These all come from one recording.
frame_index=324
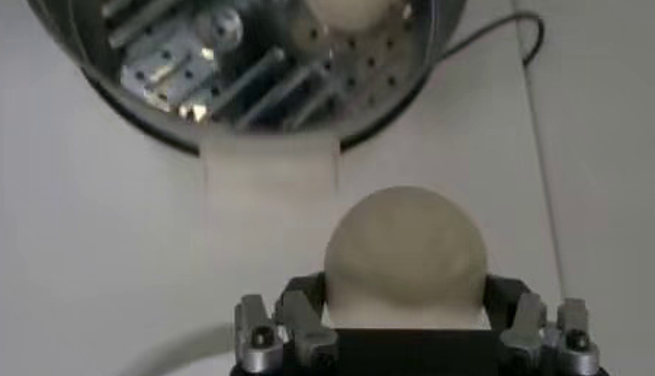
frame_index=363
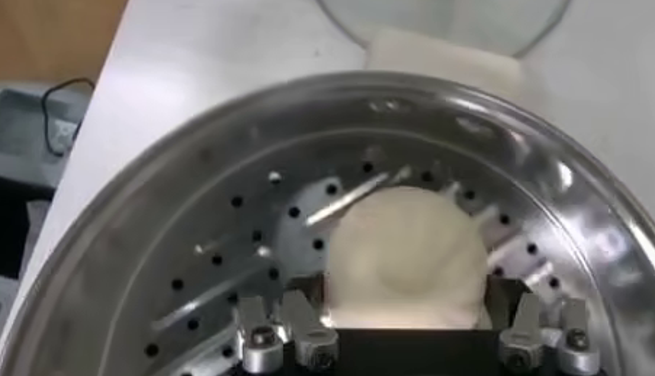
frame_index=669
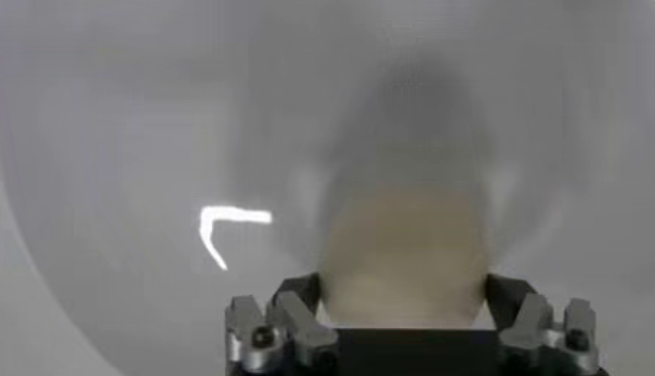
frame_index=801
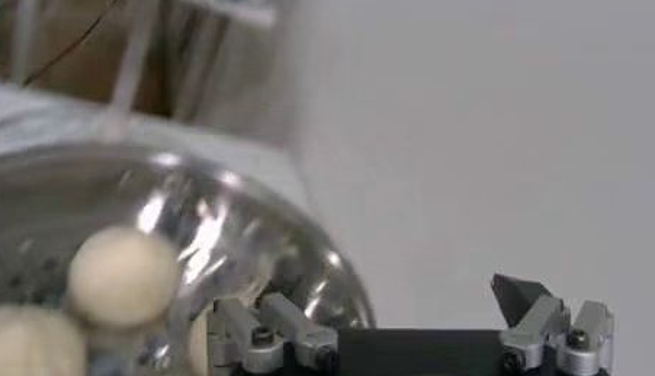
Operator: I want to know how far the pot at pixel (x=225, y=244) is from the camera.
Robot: 44.2 cm
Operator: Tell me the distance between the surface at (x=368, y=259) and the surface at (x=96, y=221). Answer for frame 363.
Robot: 11.7 cm
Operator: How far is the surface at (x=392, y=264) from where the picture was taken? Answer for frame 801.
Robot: 66.1 cm
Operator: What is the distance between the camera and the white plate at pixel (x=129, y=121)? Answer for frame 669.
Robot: 22.6 cm
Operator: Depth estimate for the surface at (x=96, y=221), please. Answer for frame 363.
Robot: 21.0 cm
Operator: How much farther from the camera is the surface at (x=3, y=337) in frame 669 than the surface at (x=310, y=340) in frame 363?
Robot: 9.5 cm
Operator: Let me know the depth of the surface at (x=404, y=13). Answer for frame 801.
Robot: 73.1 cm
